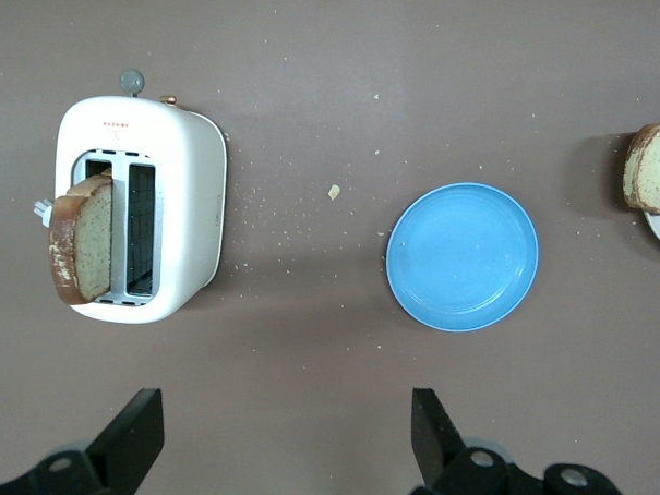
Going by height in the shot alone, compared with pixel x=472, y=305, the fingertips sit lower.
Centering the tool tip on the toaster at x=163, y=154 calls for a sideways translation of 13.1cm to the left.
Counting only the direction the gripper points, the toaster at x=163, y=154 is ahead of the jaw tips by 23.7cm.
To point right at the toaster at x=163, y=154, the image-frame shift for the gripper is up.
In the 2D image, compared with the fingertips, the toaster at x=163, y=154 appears higher.
